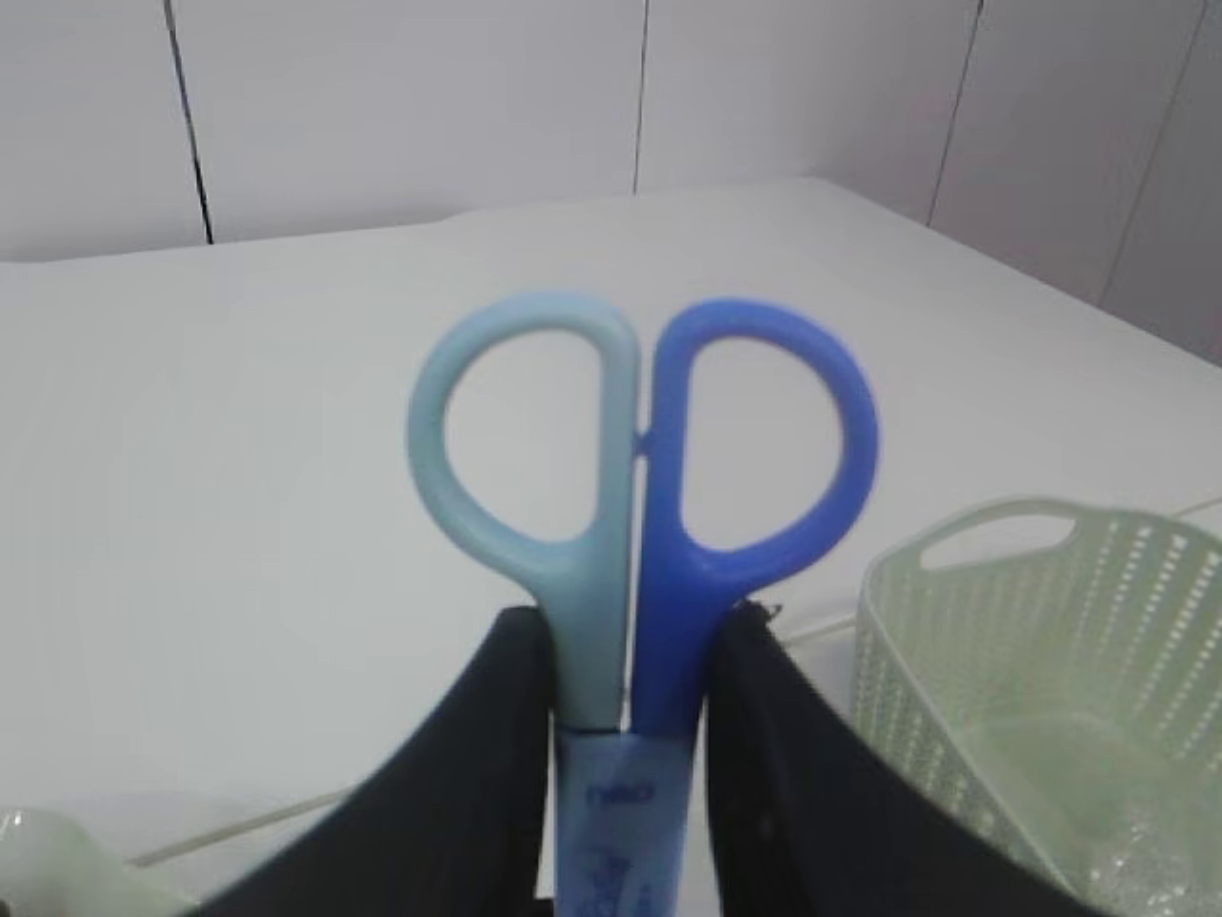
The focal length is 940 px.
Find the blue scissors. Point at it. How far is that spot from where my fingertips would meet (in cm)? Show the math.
Where the fingertips would meet: pixel (630, 675), depth: about 12.0 cm
Blue scissors: pixel (690, 583), depth: about 10.9 cm
Forward = object depth - fingertip depth = 10.9 - 12.0 = -1.1 cm
Right of the fingertips: about 0.7 cm
Down from the fingertips: about -1.4 cm
Straight-line distance = sqrt(forward^2 + right^2 + down^2) = sqrt((-1.1)^2 + 0.7^2 + (-1.4)^2) = 1.9 cm
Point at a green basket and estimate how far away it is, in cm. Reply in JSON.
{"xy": [1037, 688], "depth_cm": 37.8}
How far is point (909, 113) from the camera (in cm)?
102.7
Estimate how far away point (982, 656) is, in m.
0.364
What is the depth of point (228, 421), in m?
0.543
